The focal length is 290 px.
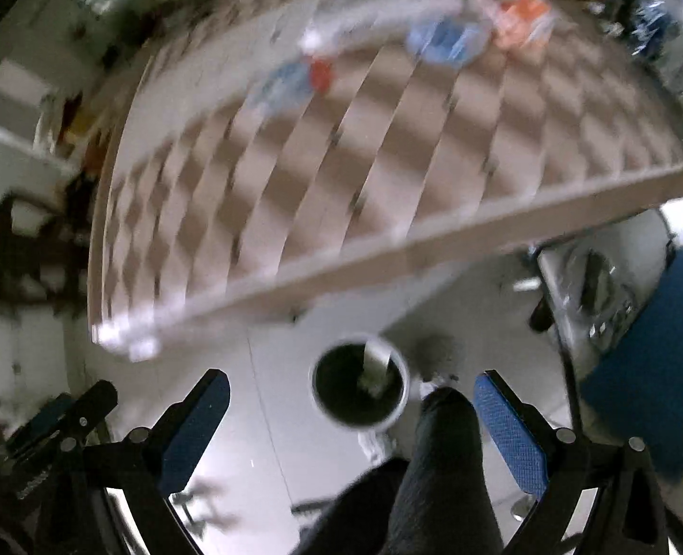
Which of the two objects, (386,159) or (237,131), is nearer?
(386,159)

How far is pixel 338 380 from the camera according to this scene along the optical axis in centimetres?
80.3

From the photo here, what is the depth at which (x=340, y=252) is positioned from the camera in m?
0.247

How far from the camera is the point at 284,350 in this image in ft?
3.379

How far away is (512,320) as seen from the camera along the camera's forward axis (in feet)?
2.781

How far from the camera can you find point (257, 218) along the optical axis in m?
0.274

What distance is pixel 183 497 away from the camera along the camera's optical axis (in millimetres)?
971

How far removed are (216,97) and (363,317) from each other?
0.792 m

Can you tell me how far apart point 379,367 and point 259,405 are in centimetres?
54.3

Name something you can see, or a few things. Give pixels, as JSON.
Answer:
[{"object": "blue seat", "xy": [663, 360]}]

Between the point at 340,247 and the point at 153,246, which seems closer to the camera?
the point at 340,247

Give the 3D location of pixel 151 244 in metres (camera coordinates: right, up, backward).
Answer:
(-0.240, 0.043, -0.316)

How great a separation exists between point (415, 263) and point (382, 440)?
0.762 metres

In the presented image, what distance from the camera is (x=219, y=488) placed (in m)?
0.999

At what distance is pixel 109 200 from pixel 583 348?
2.957ft

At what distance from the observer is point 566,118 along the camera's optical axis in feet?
0.677

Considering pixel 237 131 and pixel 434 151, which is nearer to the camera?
pixel 434 151

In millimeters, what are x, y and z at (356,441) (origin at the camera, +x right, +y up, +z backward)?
(49, -563, -904)
